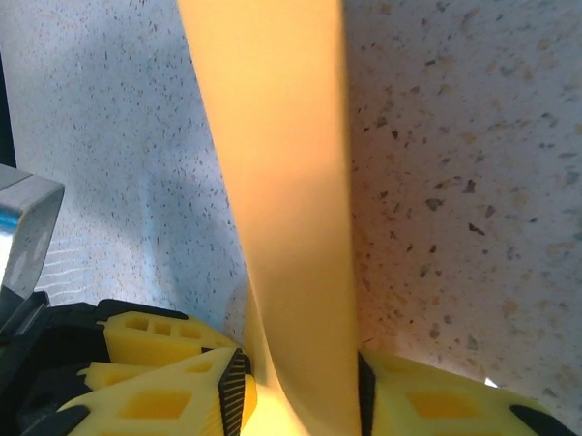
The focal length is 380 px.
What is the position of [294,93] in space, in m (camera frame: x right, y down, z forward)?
(0.001, -0.022, 0.069)

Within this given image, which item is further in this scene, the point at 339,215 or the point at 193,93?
the point at 193,93

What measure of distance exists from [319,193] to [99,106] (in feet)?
0.807

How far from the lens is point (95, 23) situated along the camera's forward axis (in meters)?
0.249

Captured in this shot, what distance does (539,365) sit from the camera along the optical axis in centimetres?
8.3

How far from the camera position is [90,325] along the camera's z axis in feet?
0.490

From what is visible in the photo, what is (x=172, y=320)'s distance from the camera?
171mm

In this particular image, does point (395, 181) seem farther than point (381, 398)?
Yes

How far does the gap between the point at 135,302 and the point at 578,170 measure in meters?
0.257

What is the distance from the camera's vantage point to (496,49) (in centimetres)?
8.2

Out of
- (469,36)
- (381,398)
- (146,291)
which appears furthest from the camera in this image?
(146,291)

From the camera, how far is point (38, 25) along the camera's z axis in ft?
1.159

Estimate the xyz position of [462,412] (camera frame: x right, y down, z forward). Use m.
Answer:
(0.029, 0.033, 0.063)

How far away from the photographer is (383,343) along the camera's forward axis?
4.45 inches

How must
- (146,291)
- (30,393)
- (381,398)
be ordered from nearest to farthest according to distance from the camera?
(381,398) → (30,393) → (146,291)

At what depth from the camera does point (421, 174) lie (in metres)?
0.098

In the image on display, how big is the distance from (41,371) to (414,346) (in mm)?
129

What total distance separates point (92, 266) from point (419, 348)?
303mm

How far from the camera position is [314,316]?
0.274 ft

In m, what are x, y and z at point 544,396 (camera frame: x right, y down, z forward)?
(0.057, 0.040, 0.083)

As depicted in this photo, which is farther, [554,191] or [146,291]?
[146,291]
